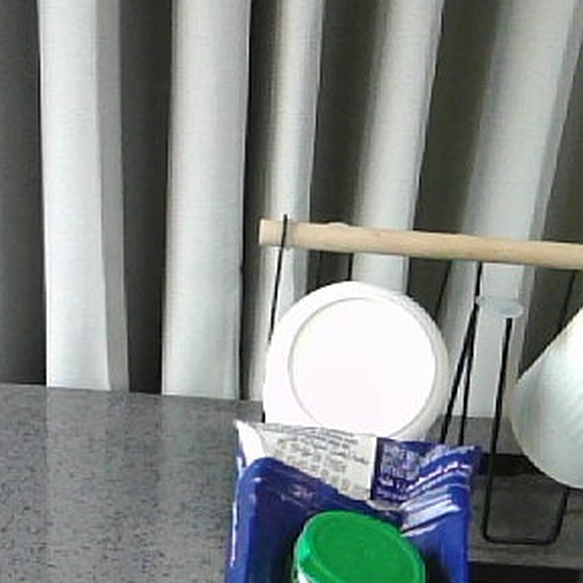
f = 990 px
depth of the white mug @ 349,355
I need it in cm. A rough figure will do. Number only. 46
